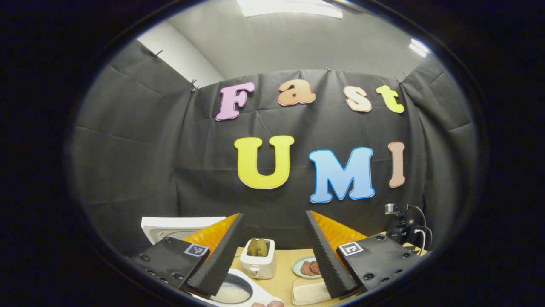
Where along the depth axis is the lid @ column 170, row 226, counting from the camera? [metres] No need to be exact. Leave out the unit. 0.21
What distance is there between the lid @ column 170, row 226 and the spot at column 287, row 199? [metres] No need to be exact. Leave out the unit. 0.60
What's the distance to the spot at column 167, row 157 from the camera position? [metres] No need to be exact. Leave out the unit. 0.76
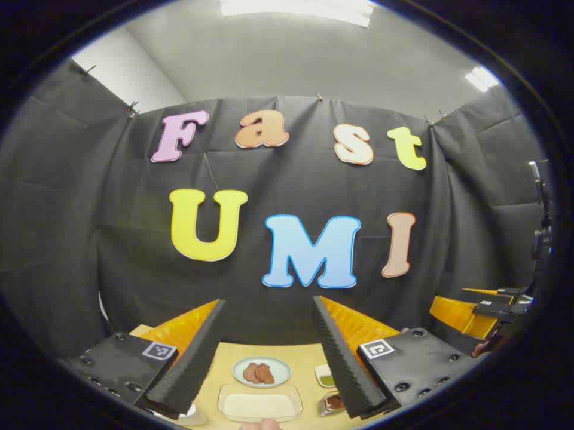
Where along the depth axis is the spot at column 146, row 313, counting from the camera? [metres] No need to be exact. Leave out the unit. 0.64
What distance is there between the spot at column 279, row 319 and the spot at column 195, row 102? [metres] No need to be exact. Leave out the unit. 1.40
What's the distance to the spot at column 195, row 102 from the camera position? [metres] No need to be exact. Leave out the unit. 0.87
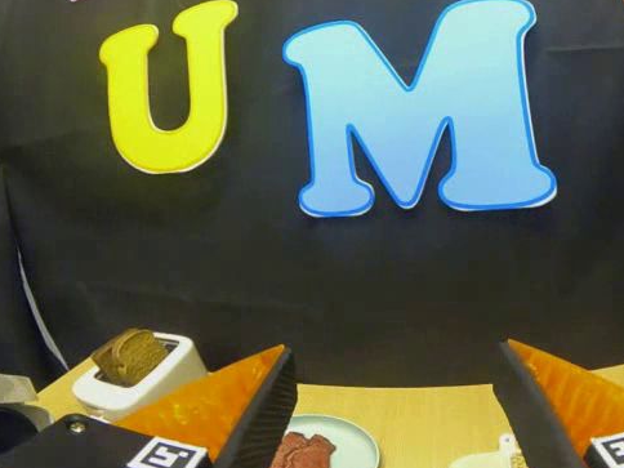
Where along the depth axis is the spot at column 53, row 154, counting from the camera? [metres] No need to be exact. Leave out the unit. 0.72
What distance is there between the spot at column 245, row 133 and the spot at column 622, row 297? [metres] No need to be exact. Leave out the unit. 0.60
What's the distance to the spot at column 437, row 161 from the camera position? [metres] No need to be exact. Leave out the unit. 0.47
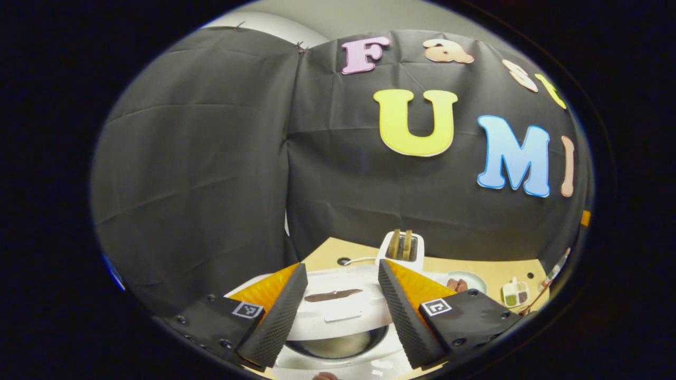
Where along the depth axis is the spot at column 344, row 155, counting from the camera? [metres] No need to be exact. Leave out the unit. 0.76
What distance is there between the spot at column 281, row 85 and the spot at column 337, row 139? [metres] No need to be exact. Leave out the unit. 0.54
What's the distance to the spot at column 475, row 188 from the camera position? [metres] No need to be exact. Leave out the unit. 0.49
